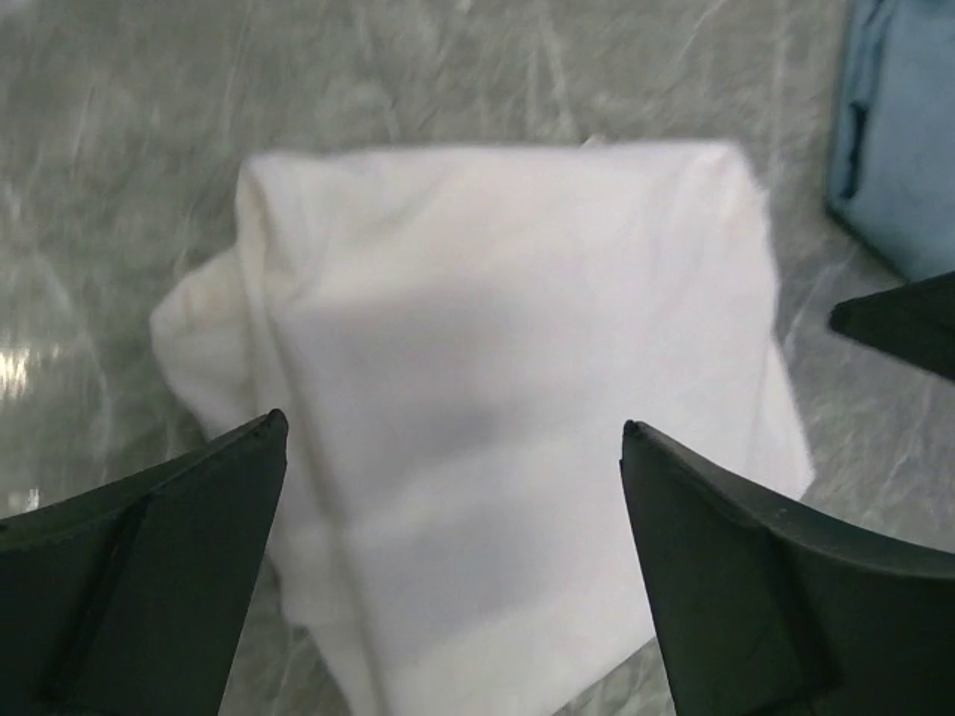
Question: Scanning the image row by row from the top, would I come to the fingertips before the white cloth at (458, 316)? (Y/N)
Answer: N

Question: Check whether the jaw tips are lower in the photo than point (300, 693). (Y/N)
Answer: N

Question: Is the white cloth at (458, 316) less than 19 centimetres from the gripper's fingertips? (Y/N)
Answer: Y

